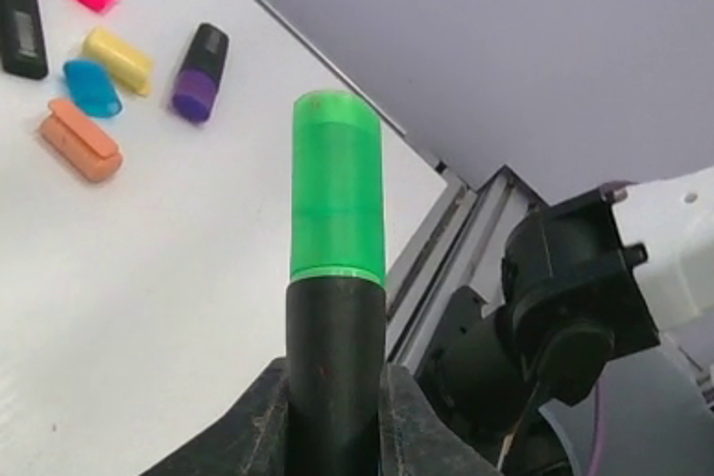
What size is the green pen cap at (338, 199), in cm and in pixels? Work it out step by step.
True span ≈ 3.2 cm
Endpoints: (338, 91), (338, 275)
Span in pixels = 275 − 91 = 184 px
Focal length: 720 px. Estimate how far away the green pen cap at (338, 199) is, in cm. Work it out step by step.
Depth = focal length × true span / span in pixels = 720 × 3.2 / 184 = 12.5 cm
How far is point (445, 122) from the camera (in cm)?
68.7
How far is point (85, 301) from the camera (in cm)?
33.3
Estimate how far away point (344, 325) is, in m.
0.115
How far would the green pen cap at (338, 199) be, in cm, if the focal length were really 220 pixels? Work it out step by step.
Depth = focal length × true span / span in pixels = 220 × 3.2 / 184 = 3.8 cm
